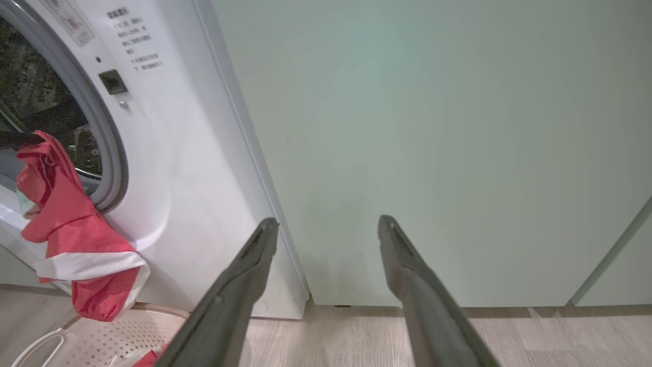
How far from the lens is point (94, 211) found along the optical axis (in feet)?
1.19

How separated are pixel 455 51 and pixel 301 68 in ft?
0.40

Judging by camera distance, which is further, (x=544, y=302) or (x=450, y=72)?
(x=544, y=302)

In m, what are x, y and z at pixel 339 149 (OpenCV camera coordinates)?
(0.016, -0.037, 0.248)

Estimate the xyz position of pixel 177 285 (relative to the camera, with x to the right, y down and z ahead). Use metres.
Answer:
(-0.273, 0.185, 0.460)

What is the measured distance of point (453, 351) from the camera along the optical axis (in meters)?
0.06

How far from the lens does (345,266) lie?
1.208 feet

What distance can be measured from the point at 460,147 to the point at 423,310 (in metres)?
0.21

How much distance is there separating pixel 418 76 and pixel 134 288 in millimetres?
518

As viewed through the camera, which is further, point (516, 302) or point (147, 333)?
point (147, 333)

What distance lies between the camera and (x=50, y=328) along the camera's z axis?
0.60 meters

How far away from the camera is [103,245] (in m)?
0.37

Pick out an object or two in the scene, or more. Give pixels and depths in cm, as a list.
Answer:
- pale green cabinet (433, 127): 22.4 cm

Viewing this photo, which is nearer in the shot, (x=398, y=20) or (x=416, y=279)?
(x=416, y=279)

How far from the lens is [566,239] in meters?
0.29

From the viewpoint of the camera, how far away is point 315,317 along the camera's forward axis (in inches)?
20.46

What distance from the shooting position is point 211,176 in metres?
0.28

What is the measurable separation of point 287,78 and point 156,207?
28.2 cm
